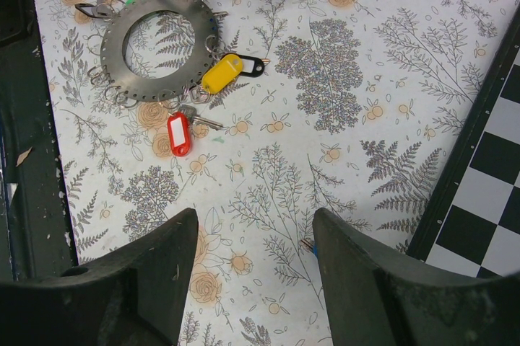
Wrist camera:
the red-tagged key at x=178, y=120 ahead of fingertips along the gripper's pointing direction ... 16.8 cm.
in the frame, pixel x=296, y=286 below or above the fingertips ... Below.
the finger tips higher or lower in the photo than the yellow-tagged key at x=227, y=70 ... Lower.
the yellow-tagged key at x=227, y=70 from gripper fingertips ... 21.6 cm.
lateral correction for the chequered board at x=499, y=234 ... Right.
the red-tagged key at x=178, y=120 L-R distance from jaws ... Left by 8.0 cm.
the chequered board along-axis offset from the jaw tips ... 3.8 cm.
